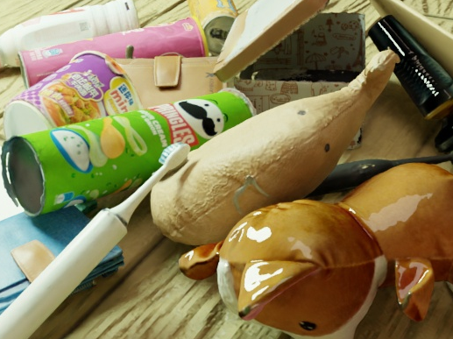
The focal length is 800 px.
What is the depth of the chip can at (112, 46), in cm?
92.4
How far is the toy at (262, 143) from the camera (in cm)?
62.5
